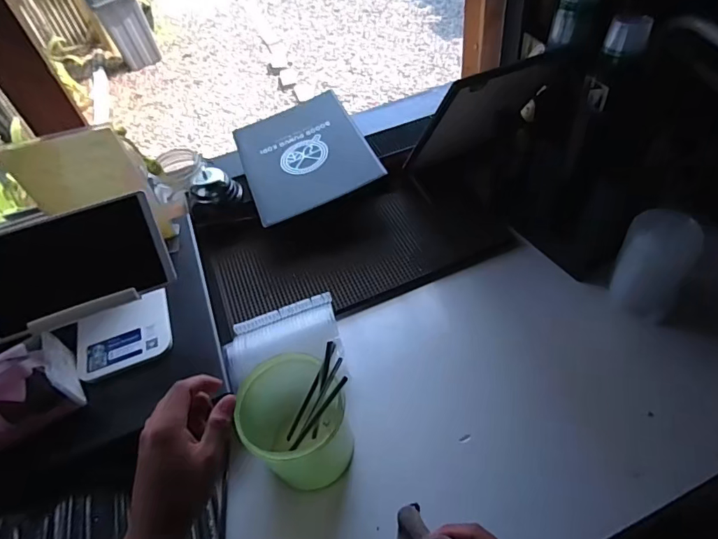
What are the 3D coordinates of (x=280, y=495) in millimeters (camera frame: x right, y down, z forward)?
(-97, 281, 580)

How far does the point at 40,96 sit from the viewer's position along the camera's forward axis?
27.53 inches

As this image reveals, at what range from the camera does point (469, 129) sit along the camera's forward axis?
0.841 m

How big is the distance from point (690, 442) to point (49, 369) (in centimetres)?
77.7

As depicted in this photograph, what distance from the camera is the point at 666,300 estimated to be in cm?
65.7

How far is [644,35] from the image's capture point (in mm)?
657

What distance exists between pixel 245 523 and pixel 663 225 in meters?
0.668

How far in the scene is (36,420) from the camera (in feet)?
1.806

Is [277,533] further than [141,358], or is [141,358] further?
[141,358]

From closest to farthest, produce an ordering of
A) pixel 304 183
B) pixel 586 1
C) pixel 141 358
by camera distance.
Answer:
pixel 141 358, pixel 586 1, pixel 304 183

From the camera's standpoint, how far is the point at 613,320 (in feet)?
2.192

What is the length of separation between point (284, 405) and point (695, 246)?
602mm

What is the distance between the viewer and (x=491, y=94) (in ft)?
2.658

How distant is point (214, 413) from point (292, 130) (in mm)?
650

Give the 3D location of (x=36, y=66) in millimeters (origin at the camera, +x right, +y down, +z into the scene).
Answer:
(-460, -289, 678)

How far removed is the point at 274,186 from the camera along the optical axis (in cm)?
85.2

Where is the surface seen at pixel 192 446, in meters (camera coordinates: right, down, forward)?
(-0.147, 0.157, 0.416)

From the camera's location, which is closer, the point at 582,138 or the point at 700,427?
the point at 700,427

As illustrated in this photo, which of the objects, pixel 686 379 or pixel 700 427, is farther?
pixel 686 379

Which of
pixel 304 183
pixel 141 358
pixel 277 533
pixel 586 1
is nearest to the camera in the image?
pixel 277 533

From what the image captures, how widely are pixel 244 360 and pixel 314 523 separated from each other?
0.218 meters

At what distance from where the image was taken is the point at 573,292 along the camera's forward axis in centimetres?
70.5

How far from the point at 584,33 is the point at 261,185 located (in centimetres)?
59.1
